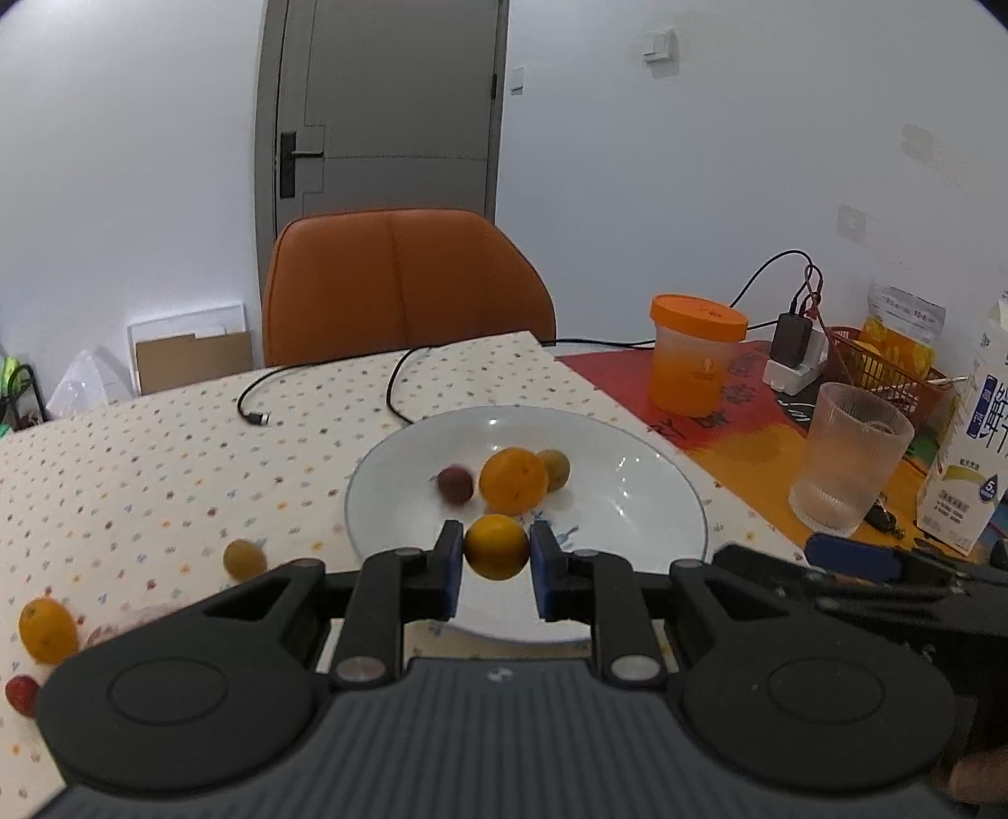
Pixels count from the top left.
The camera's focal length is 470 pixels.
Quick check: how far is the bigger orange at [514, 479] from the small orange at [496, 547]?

155 millimetres

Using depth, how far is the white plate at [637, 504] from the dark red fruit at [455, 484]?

118 millimetres

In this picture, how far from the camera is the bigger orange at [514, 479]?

286 millimetres

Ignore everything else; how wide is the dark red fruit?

27 millimetres

